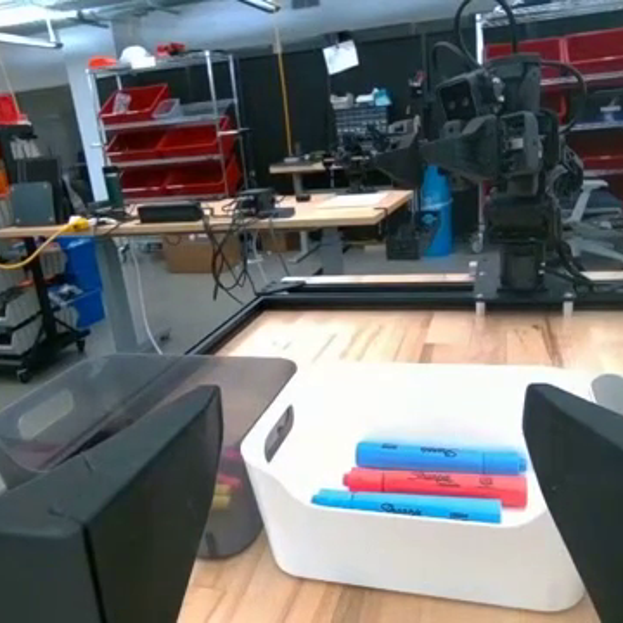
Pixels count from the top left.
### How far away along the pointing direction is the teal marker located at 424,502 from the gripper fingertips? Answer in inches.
about 7.7 in

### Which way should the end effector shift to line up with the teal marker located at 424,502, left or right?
right

